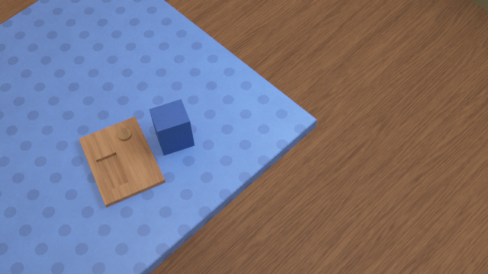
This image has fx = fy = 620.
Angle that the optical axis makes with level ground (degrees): 58°
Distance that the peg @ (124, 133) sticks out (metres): 0.006 meters
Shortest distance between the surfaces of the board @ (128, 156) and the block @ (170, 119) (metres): 0.018 meters
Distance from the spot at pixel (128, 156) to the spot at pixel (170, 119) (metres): 0.122 meters
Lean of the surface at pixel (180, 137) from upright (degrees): 0°
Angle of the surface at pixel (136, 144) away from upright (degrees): 90°
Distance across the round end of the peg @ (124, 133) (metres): 0.027 meters
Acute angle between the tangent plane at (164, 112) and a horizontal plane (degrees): 0°
